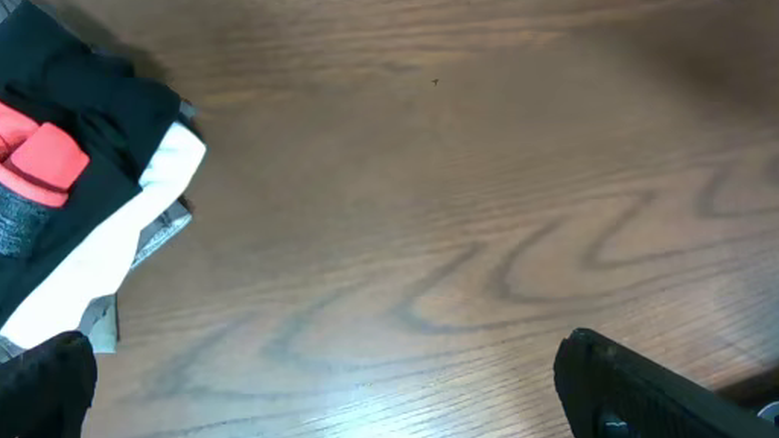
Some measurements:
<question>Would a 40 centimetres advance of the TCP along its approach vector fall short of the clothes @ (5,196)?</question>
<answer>Nope</answer>
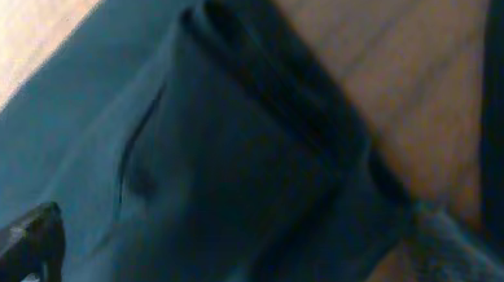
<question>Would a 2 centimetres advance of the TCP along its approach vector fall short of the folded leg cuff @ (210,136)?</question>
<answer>Yep</answer>
